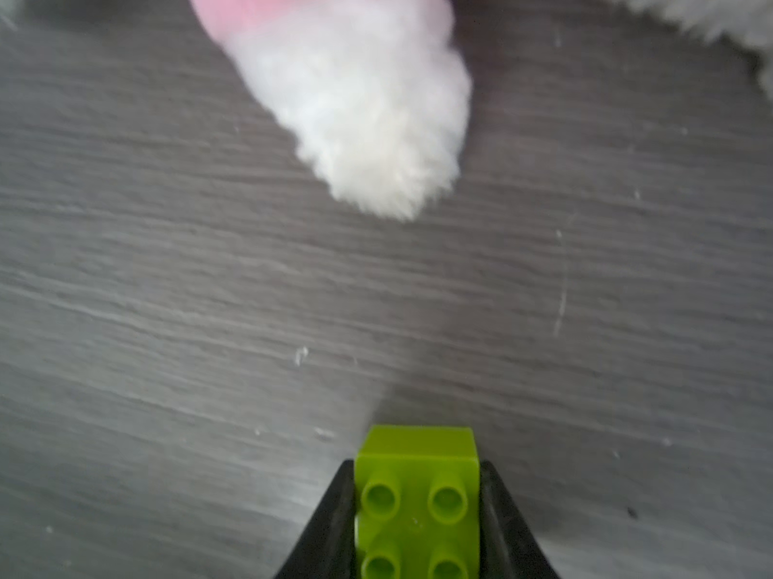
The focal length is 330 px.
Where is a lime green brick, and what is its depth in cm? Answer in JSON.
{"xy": [418, 465], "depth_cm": 7.8}
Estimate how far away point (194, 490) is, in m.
0.11
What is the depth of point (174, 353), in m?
0.11
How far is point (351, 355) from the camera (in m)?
0.10
